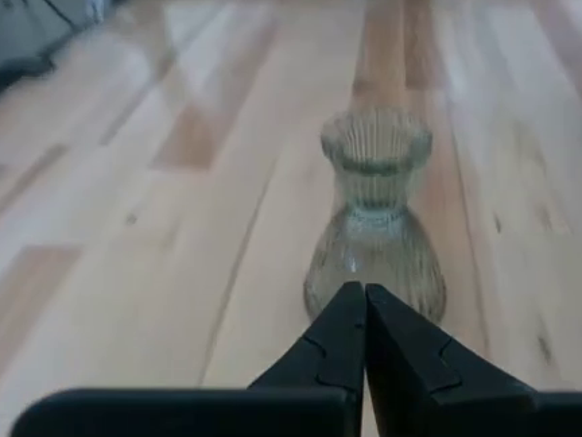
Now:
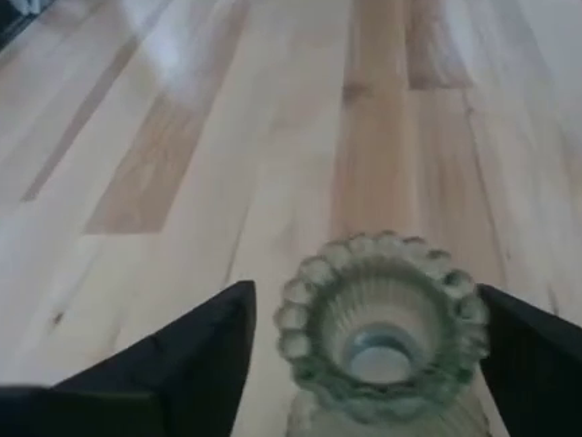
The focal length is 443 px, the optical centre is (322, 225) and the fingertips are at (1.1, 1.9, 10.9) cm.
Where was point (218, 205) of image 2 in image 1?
[254, 156]
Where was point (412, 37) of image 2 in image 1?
[410, 52]
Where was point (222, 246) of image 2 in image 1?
[258, 180]
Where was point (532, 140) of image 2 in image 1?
[495, 127]
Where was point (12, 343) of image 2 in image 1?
[99, 231]
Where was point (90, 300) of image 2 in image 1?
[157, 210]
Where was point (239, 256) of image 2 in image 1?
[270, 187]
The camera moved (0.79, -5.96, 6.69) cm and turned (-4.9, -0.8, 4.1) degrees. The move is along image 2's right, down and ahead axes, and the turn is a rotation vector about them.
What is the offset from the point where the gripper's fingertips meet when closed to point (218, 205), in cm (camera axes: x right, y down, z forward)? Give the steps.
Match in image 1: (254, 156)
Lens distortion: small
With the camera's turn undone = (254, 156) rotated by (4.9, 0.8, -4.1) degrees = (253, 122)
Shift in y = 122 - 205 = -83 px
Pixels from centre = 122 - 225 = -103 px
Depth = (focal length * move down - pixels from centre * move ahead) / shift = (443 * (-5.96) - (-103) * 6.69) / (-83) = (-2640.28 - (-689.07)) / (-83) = -1951.21 / (-83) = 23.5 cm
Right of the camera = (x - centre x) * depth / focal length = (218 - 322) * 23.5 / 443 = -5.5 cm
Down from the camera = (y - centre y) * depth / focal length = (205 - 225) * 23.5 / 443 = -1.1 cm
From the fingertips = (right, down, depth) - fingertips = (-5.5, -1.1, 23.5) - (1.1, 1.9, 10.9) = (-6.6, -3.0, 12.6) cm
Is that point where the fingertips would close? no
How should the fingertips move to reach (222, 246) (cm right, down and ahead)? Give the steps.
Match in image 1: (258, 180)
Lens distortion: small
With the camera's turn undone = (258, 180) rotated by (4.9, 0.8, -4.1) degrees = (259, 146)
Shift in y = 146 - 246 = -100 px
Pixels from centre = 146 - 225 = -79 px
Depth = (focal length * move down - pixels from centre * move ahead) / shift = (443 * (-5.96) - (-79) * 6.69) / (-100) = (-2640.28 - (-528.51)) / (-100) = -2111.77 / (-100) = 21.1 cm
Right of the camera = (x - centre x) * depth / focal length = (222 - 322) * 21.1 / 443 = -4.8 cm
Down from the camera = (y - centre y) * depth / focal length = (246 - 225) * 21.1 / 443 = 1.0 cm
From the fingertips = (right, down, depth) - fingertips = (-4.8, 1.0, 21.1) - (1.1, 1.9, 10.9) = (-5.9, -0.9, 10.2) cm
Is that point where the fingertips would close? no
